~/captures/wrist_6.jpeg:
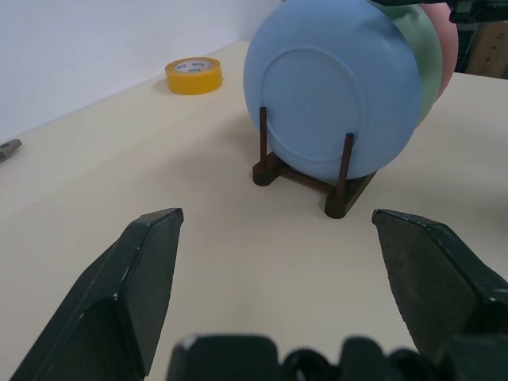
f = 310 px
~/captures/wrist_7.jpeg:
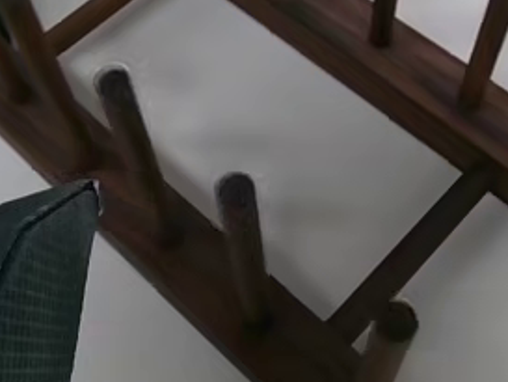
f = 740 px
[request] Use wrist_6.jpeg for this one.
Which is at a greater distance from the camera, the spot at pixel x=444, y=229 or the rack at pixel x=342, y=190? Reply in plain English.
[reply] The farther one is the rack at pixel x=342, y=190.
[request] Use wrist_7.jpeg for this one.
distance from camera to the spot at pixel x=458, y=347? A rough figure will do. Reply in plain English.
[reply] Roughly 20 centimeters.
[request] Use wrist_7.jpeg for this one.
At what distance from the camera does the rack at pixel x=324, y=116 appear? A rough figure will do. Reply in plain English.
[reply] 25 centimeters, roughly.
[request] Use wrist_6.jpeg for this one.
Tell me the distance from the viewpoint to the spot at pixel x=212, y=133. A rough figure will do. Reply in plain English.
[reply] Estimated at 43 centimeters.
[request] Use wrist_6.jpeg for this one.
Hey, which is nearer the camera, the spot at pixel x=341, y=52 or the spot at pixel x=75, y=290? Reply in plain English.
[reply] The spot at pixel x=75, y=290, it seems.
